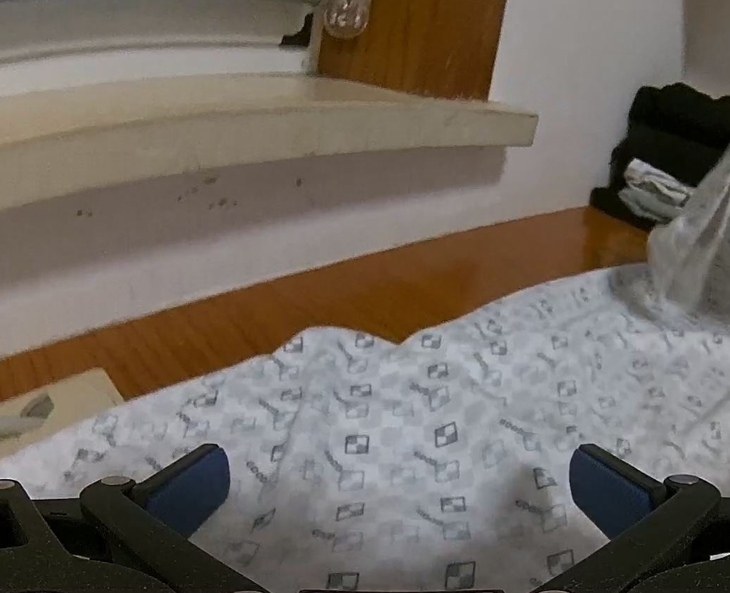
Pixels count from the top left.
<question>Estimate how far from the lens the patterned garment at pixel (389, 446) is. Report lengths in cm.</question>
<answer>It's 18.8 cm away.</answer>
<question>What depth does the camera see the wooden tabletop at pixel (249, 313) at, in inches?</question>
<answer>I'd say 11.1 in.</answer>
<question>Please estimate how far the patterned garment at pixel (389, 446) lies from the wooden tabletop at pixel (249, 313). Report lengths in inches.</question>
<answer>About 4.9 in, straight-line.</answer>
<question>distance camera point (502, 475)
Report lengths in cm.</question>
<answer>17.7 cm or so.</answer>
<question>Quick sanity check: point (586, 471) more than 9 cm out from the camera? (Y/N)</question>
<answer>Y</answer>
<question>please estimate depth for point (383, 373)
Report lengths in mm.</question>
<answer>Roughly 228 mm.</answer>
